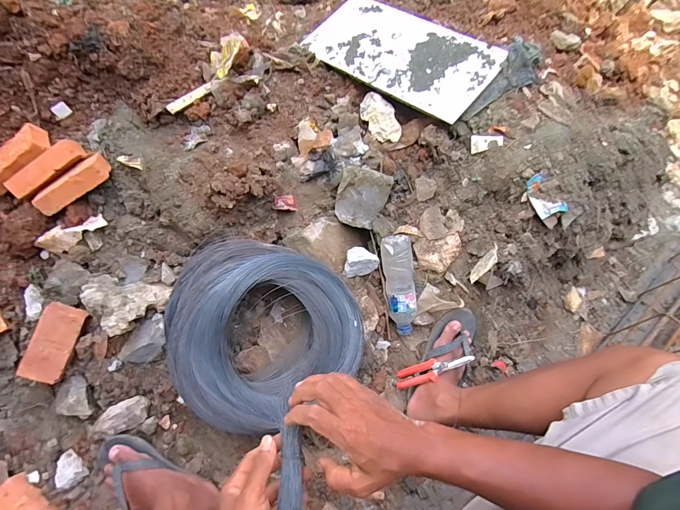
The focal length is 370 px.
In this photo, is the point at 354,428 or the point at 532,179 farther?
the point at 532,179

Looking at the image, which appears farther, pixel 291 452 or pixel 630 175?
pixel 630 175

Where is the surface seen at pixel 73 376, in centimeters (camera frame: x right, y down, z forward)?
(-56.3, 25.7, 77.3)

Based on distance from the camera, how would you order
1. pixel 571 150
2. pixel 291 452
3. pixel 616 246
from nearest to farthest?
pixel 291 452 → pixel 571 150 → pixel 616 246

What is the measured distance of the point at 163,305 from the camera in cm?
73.7

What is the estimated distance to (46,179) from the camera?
0.767m

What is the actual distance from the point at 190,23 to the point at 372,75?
18.94 inches

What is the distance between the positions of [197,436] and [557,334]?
34.39 inches

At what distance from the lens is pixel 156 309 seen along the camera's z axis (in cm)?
74.0

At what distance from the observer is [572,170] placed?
2.433 feet

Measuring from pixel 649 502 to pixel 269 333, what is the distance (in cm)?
64.5

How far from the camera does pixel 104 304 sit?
0.699 metres

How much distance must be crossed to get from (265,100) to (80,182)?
0.445 m

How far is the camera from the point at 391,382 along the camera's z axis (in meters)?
0.814

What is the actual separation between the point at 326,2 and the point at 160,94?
1.950 ft

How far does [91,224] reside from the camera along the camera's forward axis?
78.5 cm

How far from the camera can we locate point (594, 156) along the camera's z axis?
2.397 feet

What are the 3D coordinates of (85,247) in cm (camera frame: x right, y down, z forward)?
(-54.1, -1.5, 77.8)

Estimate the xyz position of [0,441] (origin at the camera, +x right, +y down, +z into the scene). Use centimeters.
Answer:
(-71.1, 39.1, 76.6)

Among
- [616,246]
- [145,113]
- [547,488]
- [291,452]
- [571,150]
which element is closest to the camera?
[547,488]

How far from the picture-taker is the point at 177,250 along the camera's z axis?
2.619 feet

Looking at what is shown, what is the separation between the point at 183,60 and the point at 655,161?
1.099m
